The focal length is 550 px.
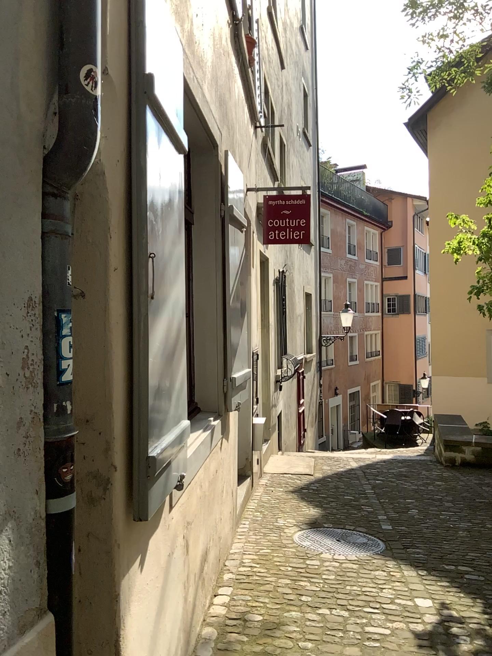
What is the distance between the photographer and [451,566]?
3.72 m

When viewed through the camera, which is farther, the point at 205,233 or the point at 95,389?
the point at 205,233

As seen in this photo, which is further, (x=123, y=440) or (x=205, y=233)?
(x=205, y=233)

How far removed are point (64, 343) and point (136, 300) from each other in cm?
36

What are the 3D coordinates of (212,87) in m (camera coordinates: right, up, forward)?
(-0.22, 1.55, 3.54)

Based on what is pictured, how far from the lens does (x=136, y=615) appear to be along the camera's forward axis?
1.76 m

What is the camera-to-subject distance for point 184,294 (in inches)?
105

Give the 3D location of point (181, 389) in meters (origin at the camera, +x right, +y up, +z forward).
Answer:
(-0.27, -0.26, 2.27)

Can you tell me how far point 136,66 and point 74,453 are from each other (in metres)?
1.17

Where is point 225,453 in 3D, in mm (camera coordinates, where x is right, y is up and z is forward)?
(-147, -868, 3713)

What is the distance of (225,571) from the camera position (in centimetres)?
353

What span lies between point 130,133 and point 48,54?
0.37 m

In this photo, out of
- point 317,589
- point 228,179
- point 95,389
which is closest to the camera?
point 95,389

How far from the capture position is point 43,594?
1.29 m

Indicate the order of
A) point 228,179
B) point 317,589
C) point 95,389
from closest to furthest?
point 95,389
point 317,589
point 228,179

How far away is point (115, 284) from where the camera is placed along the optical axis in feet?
5.41

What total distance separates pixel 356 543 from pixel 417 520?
2.96 ft

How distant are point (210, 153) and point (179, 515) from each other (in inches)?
89.7

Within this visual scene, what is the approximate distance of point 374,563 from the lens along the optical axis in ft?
12.2

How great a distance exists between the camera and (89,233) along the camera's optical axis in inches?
62.5

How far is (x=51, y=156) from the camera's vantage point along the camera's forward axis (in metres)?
1.34

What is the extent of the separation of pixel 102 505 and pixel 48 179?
94cm
